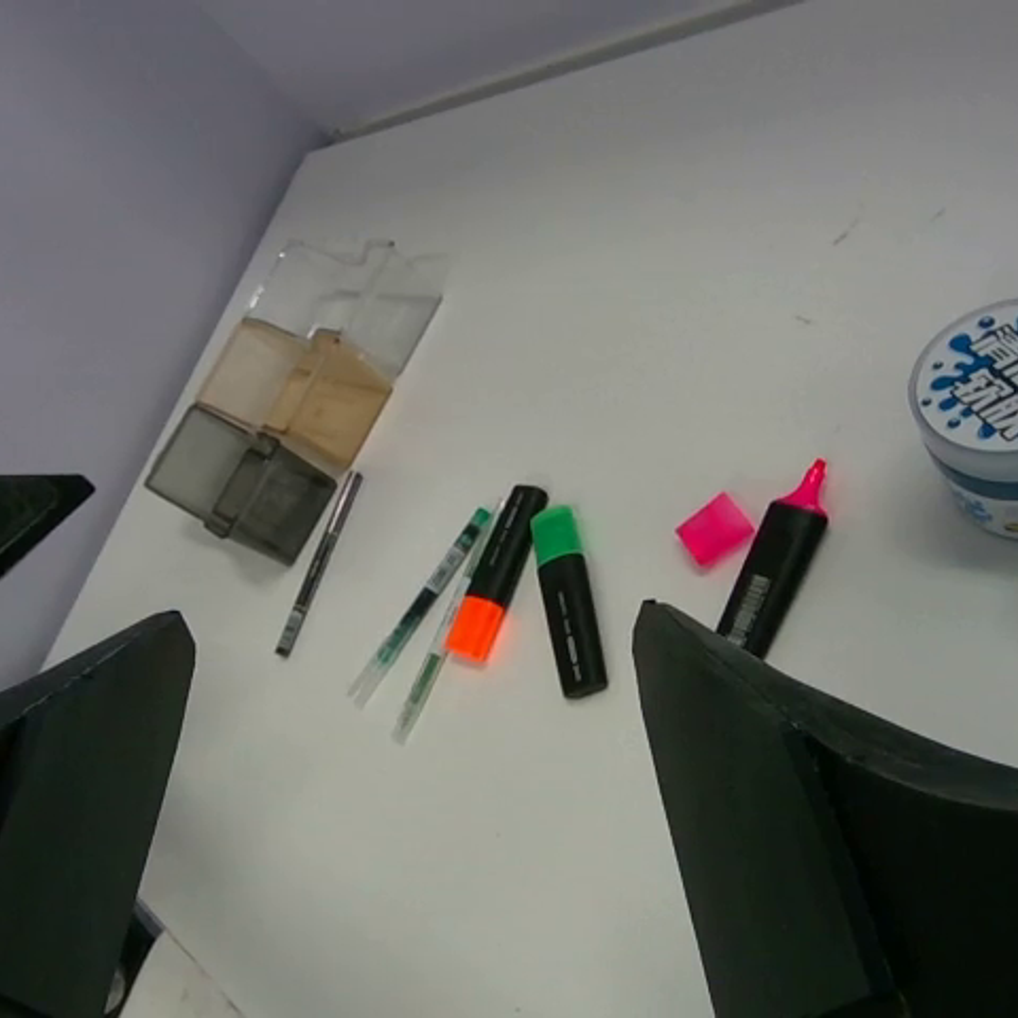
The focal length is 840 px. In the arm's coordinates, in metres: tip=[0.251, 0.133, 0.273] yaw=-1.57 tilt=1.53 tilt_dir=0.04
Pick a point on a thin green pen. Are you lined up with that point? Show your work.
Thin green pen: pixel (378, 667)
Spot straight below the gripper: (852, 883)
Gap right in the picture ≈ -0.239 m
Gap up in the picture ≈ 0.160 m
Picture right, in the arm's axes = (cos(yaw), sin(yaw)) = (cos(-1.57), sin(-1.57)) = (0.001, -1.000)
Picture up, in the arm's axes = (-sin(yaw), cos(yaw)) = (1.000, 0.001)
Move = gap right * picture right + gap up * picture up = -0.239 * (0.001, -1.000) + 0.160 * (1.000, 0.001) = (0.160, 0.239) m
Goal = tip + move = (0.251, 0.133) + (0.160, 0.239) = (0.411, 0.372) m
Length of the move = sqrt(0.160^2 + 0.239^2) = 0.288 m
Lined up (within 0.02 m)? 0.288 >= 0.02, so no
